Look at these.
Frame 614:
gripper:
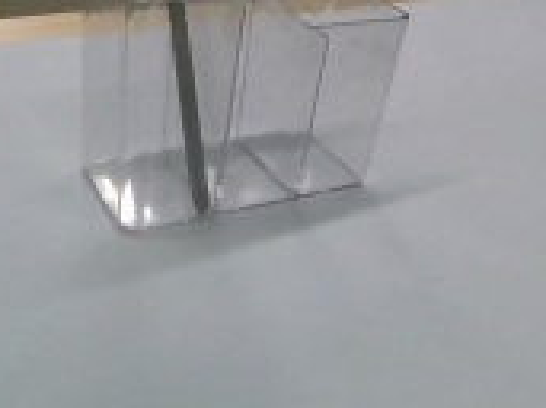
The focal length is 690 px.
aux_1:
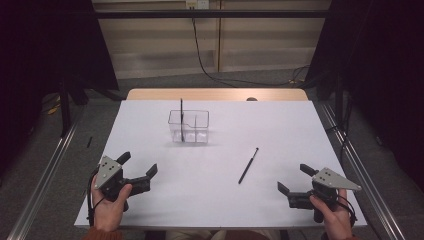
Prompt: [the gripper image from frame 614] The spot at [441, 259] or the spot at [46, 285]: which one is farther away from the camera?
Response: spot at [441, 259]

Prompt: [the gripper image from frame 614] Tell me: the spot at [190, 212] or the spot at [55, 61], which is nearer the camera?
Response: spot at [190, 212]

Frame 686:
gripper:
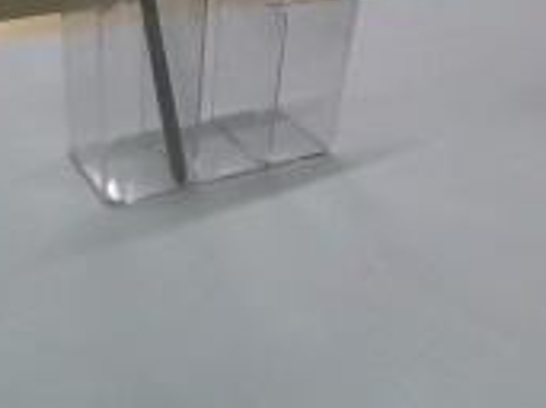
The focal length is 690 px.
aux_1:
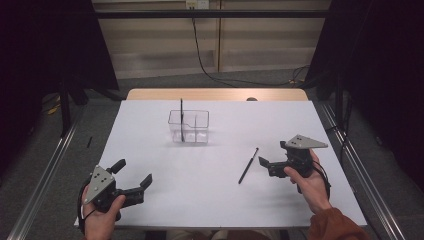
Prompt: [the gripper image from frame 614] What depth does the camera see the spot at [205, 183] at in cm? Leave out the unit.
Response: 28.4

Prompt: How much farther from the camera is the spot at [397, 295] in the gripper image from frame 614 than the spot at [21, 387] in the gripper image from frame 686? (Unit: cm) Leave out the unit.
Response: 6.3

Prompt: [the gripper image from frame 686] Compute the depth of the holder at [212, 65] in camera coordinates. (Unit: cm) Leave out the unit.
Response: 28.9

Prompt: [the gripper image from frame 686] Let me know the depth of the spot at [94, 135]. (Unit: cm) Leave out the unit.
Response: 29.2

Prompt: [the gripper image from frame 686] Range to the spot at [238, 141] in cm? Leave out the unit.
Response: 32.2

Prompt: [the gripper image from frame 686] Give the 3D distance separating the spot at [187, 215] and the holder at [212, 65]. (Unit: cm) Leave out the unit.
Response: 6.7

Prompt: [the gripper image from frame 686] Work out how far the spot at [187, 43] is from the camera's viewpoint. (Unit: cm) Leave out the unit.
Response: 27.6

